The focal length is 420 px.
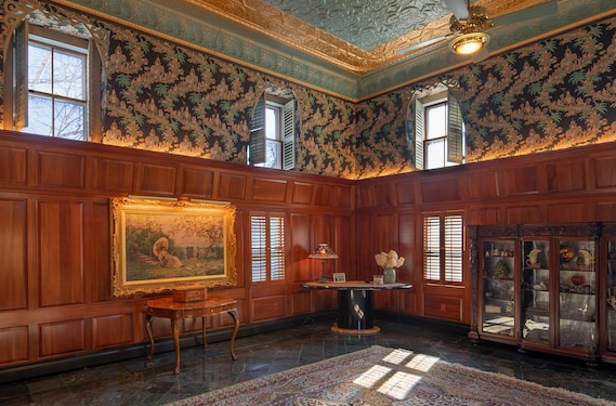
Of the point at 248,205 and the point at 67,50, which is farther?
the point at 248,205

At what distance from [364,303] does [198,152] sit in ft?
11.6

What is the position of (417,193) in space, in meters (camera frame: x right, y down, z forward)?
(1.89, -0.17, 7.25)

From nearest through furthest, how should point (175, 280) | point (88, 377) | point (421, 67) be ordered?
1. point (88, 377)
2. point (175, 280)
3. point (421, 67)

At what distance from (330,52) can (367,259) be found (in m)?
3.88

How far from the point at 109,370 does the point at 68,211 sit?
1954 millimetres

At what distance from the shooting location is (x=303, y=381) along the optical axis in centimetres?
445

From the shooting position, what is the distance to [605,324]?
5.02 m

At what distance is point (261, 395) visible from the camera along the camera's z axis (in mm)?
4077

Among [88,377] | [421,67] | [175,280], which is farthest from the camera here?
[421,67]

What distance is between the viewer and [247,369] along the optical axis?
4868 millimetres

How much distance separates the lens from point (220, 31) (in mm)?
6351

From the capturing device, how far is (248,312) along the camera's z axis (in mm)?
6553

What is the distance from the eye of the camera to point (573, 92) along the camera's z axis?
577 cm

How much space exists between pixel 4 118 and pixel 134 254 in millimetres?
2140

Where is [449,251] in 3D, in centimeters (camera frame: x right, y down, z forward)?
(234, 81, 689)

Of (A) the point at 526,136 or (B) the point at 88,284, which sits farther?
(A) the point at 526,136

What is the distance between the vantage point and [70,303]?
489cm

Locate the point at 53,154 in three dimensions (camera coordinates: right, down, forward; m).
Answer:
(-2.96, -0.57, 4.77)

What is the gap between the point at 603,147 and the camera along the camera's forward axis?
522cm

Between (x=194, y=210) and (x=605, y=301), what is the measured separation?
538 centimetres

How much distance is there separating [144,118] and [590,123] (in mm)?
6004
